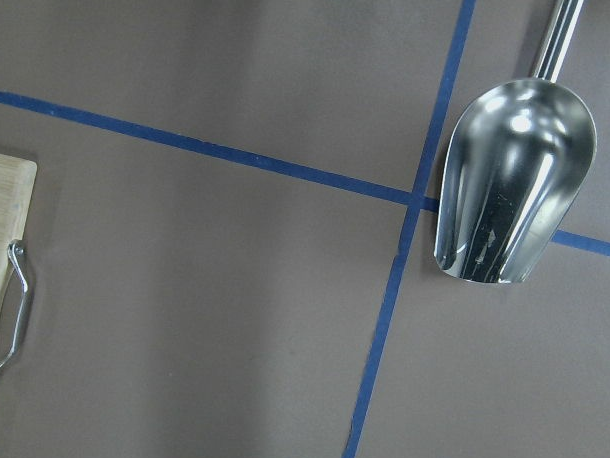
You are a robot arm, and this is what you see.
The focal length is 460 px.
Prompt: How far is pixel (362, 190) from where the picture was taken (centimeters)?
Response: 35.2cm

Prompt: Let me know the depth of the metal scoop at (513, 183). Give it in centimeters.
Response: 32.1cm

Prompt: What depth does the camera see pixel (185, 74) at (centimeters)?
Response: 35.2cm

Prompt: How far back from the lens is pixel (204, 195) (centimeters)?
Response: 35.5cm

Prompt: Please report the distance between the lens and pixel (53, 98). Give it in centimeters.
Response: 35.5cm

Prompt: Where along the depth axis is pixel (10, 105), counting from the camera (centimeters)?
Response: 35.6cm

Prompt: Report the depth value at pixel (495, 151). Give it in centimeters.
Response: 31.9cm

